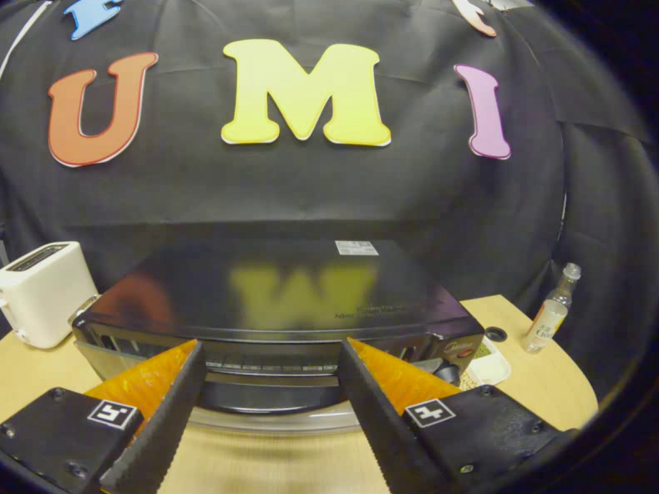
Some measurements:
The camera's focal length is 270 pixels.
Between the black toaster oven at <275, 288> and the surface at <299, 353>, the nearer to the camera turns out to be the surface at <299, 353>.
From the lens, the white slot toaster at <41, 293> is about 0.240 metres away.
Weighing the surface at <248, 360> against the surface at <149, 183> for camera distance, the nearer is the surface at <248, 360>.
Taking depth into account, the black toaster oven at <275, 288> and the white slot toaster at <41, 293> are 0.402 metres apart.
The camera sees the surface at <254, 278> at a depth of 0.240 metres.
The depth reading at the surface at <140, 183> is 0.434 metres.
